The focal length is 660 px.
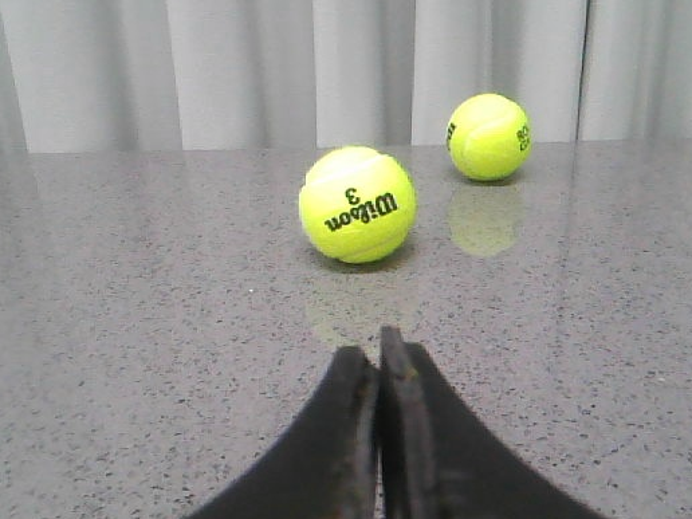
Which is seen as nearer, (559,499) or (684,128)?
(559,499)

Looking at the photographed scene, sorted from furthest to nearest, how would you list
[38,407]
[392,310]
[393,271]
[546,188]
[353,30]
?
[353,30] → [546,188] → [393,271] → [392,310] → [38,407]

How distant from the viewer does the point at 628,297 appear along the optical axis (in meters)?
0.342

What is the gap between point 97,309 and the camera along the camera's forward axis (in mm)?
371

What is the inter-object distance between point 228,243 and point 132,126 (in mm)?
309

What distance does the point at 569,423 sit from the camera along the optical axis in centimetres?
25.2

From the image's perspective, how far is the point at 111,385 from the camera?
0.983 feet

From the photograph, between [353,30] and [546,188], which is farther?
[353,30]

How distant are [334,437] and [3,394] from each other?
0.263 m

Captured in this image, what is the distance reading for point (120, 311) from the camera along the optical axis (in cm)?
36.7

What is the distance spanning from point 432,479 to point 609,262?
0.343 meters

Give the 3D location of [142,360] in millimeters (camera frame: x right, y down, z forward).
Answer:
(-95, 47, 318)

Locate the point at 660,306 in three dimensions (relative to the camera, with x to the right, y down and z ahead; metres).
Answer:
(0.160, 0.024, 0.331)

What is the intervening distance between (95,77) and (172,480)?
1.746 feet

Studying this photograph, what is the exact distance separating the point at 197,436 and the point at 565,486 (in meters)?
0.137

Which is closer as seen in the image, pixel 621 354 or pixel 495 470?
pixel 495 470

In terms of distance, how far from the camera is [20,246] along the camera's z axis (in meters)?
0.473

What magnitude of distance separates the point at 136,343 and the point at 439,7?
1.421ft

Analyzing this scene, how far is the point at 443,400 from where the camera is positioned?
96mm

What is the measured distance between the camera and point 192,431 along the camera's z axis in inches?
10.43

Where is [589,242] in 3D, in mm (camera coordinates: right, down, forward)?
(155, -11, 414)

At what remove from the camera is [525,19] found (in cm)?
61.4

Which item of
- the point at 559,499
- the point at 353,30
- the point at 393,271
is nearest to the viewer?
the point at 559,499
